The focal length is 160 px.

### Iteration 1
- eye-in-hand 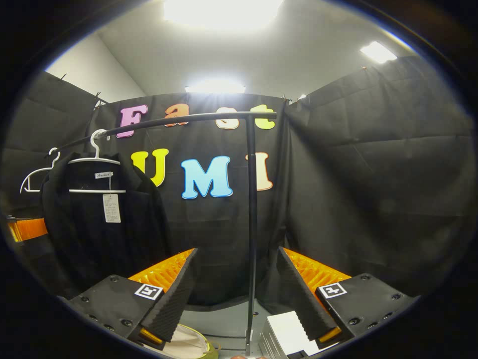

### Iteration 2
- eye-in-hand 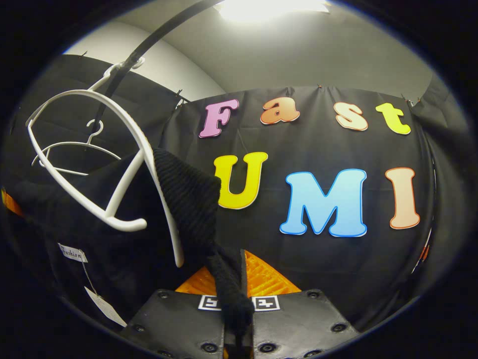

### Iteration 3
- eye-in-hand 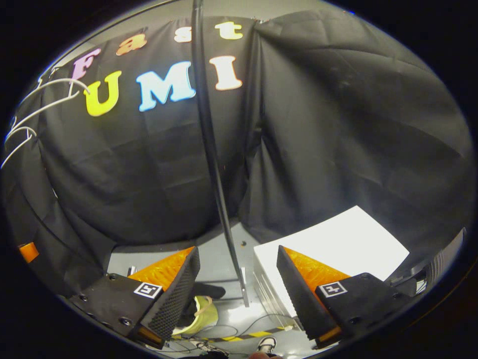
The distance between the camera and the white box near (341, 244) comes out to 39.8 cm.
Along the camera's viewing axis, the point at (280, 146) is 84.3 cm out.
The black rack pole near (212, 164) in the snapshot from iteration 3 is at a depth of 24.7 cm.
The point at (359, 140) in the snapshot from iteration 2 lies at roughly 55.6 cm from the camera.
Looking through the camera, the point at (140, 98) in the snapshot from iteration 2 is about 89.6 cm away.
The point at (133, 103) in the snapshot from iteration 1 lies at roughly 101.5 cm from the camera.
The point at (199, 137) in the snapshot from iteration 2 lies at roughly 102.4 cm from the camera.
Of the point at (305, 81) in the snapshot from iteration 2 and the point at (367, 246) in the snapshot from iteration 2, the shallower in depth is the point at (367, 246) in the snapshot from iteration 2.
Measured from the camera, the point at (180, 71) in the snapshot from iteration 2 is 151.9 cm away.
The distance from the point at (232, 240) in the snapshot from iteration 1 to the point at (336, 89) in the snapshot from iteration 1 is 130.1 cm.
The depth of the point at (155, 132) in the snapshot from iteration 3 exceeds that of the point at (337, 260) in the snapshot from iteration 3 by 44.7 cm.
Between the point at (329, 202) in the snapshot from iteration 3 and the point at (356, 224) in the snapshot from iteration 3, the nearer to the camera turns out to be the point at (356, 224) in the snapshot from iteration 3.
